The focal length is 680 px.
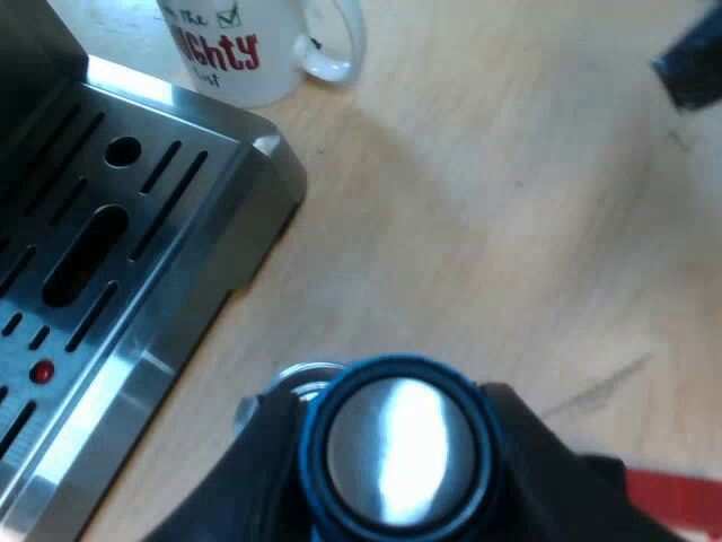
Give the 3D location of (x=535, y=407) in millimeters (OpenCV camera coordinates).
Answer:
(80, 58, 334)

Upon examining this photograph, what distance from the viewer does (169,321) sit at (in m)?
0.316

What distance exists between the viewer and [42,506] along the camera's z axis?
27.8cm

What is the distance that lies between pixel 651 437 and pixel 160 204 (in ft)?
0.846

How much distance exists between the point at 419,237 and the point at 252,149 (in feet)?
0.336

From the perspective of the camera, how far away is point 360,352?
0.353m

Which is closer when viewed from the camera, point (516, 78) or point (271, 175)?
point (271, 175)

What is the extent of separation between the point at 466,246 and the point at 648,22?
0.200m

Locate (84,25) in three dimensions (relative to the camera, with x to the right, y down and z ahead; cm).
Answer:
(-19.7, -18.1, 47.4)

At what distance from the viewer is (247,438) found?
9.7cm

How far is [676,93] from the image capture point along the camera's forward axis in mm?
196

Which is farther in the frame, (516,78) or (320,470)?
(516,78)

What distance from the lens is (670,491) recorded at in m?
0.302

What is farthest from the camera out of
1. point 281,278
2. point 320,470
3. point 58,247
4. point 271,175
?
point 281,278

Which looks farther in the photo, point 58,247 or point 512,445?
point 58,247

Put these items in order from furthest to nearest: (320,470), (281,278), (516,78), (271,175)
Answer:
(516,78)
(281,278)
(271,175)
(320,470)

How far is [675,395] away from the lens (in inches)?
13.03

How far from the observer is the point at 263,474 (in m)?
0.087

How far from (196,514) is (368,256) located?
303 millimetres

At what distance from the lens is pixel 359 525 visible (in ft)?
0.269

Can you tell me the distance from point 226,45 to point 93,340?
18.1cm

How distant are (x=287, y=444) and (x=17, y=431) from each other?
9.43 inches

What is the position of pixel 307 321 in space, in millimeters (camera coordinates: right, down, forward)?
(-33, 18, 363)
